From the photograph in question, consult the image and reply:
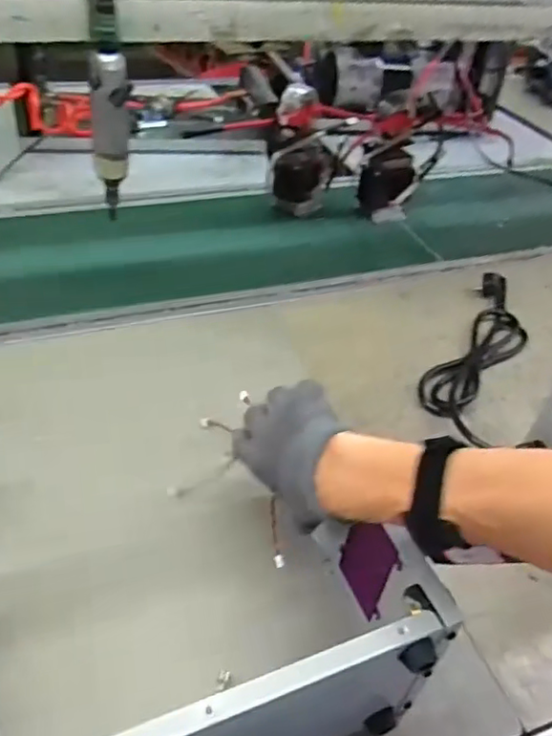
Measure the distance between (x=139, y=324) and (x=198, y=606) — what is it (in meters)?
0.424

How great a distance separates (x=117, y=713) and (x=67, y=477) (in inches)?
9.13

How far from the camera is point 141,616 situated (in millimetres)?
566

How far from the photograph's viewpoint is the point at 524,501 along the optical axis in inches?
13.08

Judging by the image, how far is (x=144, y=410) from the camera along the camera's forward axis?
0.729 m

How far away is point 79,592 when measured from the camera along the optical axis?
566mm

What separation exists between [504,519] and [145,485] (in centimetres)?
39.6

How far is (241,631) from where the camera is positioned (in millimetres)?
560

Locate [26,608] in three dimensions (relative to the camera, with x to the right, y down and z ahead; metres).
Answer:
(-0.224, 0.216, 0.544)

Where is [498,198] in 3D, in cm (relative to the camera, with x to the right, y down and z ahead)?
(47.7, -36.4, 132.3)

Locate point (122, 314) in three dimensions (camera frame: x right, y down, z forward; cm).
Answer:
(-21.8, -7.5, 86.5)

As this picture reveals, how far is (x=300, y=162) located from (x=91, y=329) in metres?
0.475

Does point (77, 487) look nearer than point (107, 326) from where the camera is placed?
Yes

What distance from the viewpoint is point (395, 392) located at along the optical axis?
78.0cm

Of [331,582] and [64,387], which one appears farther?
[64,387]

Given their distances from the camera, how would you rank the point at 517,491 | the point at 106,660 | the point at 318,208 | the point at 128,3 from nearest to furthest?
the point at 517,491, the point at 106,660, the point at 128,3, the point at 318,208

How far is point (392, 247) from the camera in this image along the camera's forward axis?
1059 millimetres

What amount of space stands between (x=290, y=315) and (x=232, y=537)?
38.4 cm

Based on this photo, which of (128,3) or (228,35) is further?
(228,35)

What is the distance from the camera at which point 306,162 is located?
1066 mm

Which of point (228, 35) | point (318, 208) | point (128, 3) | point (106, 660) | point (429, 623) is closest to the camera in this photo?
point (429, 623)

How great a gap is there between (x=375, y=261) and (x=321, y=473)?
662mm

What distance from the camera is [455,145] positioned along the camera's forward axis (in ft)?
4.768
